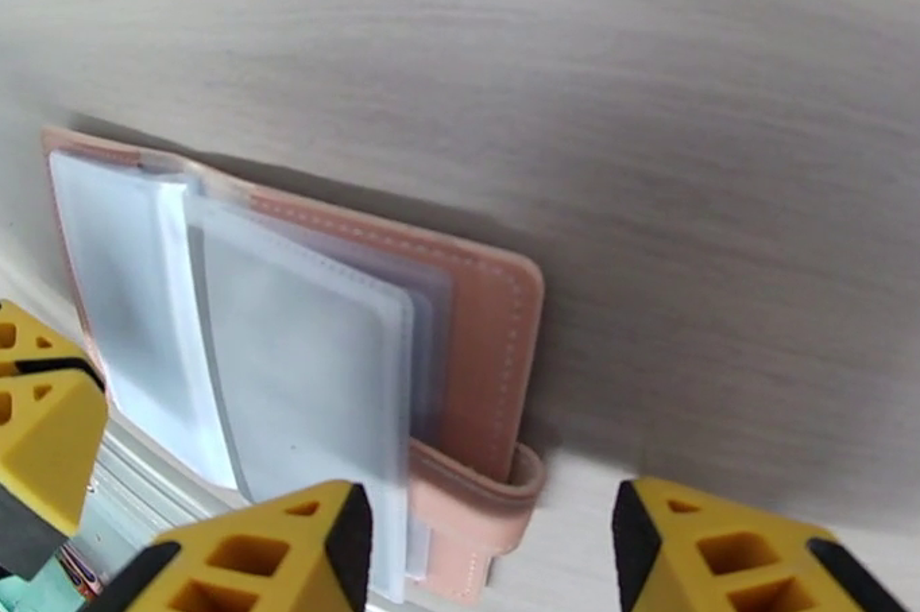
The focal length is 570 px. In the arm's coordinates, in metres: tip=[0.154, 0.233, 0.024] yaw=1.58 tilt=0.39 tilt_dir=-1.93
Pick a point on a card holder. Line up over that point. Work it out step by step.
Card holder: pixel (476, 481)
Spot straight below the gripper: (535, 473)
Error right in the image ~ -0.009 m
Error up in the image ~ -0.001 m
Image right, in the arm's axes = (cos(yaw), sin(yaw)) = (cos(1.58), sin(1.58)) = (-0.009, 1.000)
Image up, in the arm's axes = (-sin(yaw), cos(yaw)) = (-1.000, -0.009)
Move = error right * image right + error up * image up = -0.009 * (-0.009, 1.000) + (-0.001) * (-1.000, -0.009) = (0.001, -0.009) m
New position = tip + move = (0.154, 0.233) + (0.001, -0.009) = (0.155, 0.224) m
Length of the move = sqrt(0.001**2 + (-0.009)**2) = 0.009 m
Lined up to begin with (within 0.02 m)? 0.009 < 0.02, so yes
